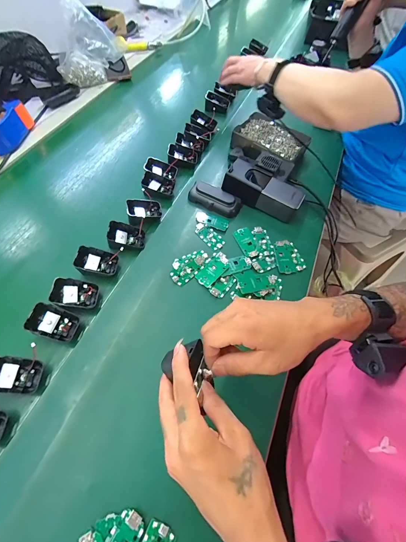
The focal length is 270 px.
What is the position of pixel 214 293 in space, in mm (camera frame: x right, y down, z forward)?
(17, 35, 465)

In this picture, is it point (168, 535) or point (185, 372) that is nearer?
point (185, 372)

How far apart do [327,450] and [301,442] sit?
0.217 feet

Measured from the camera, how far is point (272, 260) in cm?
50.8

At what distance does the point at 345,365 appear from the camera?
43.5 centimetres

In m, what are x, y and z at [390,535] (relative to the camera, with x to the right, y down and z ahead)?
(0.149, 0.209, 0.250)

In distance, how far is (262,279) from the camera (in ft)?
1.564

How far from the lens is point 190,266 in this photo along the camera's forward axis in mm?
481

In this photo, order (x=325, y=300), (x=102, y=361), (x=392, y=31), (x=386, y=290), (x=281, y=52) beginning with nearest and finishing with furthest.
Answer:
(x=325, y=300)
(x=386, y=290)
(x=102, y=361)
(x=281, y=52)
(x=392, y=31)

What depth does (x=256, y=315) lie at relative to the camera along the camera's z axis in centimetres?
27.8

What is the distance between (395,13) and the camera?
103.4 centimetres

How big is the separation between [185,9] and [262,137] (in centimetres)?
95.1

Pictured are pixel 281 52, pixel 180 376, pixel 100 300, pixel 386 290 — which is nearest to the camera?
pixel 180 376

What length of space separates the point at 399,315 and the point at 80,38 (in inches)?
38.77

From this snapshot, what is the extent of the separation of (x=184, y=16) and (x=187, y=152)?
91.0 cm

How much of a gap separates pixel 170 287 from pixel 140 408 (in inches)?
6.95

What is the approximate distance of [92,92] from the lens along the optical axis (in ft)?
2.574

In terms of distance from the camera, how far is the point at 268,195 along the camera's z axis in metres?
0.527

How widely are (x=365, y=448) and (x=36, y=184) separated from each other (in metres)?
0.843

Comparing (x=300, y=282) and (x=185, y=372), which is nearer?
(x=185, y=372)

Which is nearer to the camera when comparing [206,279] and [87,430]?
[87,430]

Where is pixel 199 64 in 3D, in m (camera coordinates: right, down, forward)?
(-0.016, -0.926, 1.131)

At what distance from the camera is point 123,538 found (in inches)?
12.54
